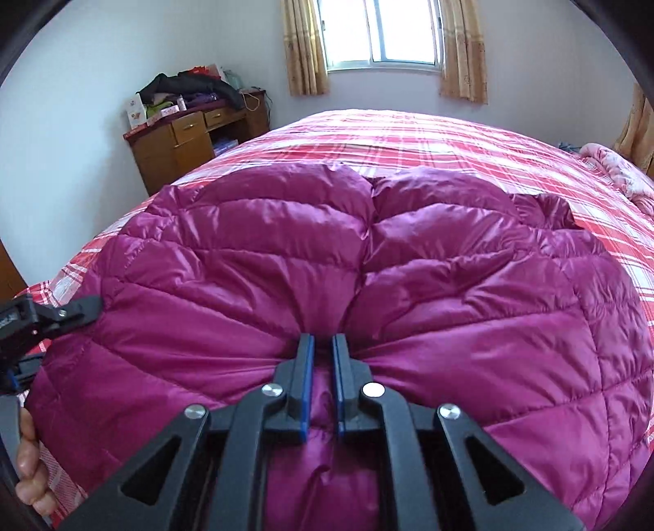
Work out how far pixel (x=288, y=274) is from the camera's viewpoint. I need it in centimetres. It's about 13.4 centimetres away.
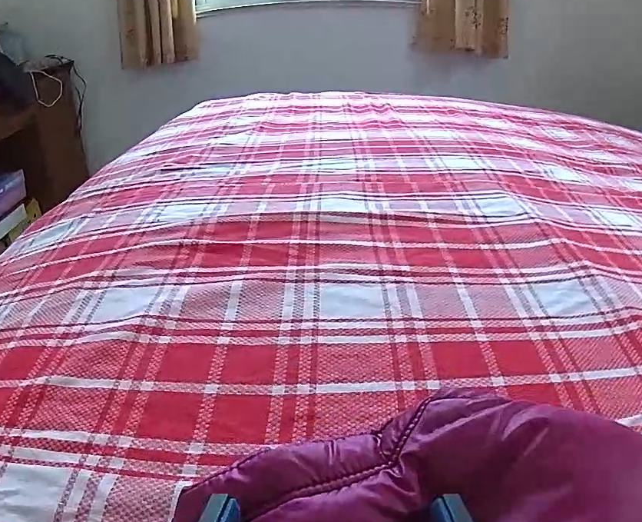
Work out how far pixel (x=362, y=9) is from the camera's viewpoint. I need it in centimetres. It's about 179.1 centimetres away.
